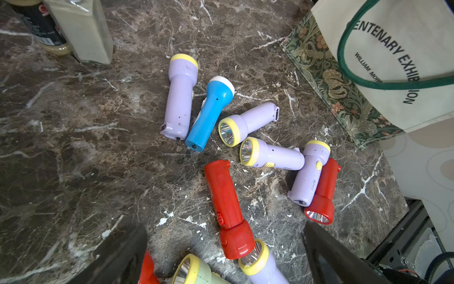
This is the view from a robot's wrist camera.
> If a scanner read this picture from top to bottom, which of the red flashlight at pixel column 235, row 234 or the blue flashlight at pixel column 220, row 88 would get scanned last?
the red flashlight
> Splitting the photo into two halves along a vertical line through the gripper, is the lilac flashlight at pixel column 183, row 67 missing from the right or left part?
right
